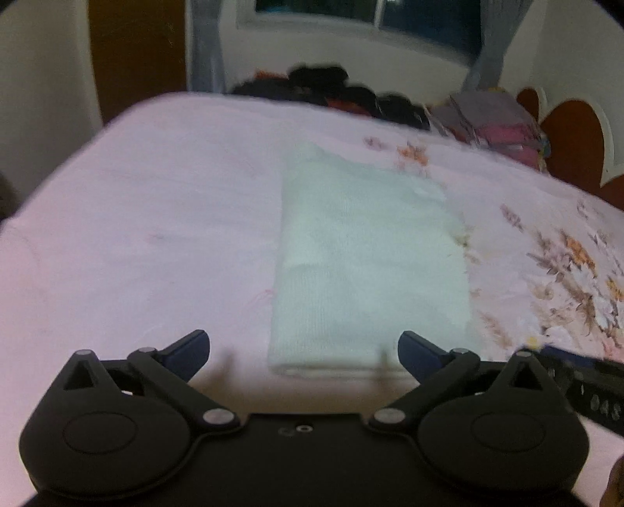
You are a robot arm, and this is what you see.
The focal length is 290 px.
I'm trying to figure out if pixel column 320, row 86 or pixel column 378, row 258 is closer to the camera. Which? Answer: Pixel column 378, row 258.
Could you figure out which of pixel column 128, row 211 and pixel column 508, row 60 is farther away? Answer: Pixel column 508, row 60.
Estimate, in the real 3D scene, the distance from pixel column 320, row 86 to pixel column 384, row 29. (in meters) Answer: ~0.84 m.
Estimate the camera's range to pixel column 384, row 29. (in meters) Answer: ~1.40 m.
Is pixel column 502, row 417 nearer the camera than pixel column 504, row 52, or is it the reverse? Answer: Pixel column 502, row 417.
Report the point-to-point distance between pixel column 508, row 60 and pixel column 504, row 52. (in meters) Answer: ~0.09 m.
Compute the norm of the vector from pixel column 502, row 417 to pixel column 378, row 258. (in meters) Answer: ~0.21 m.
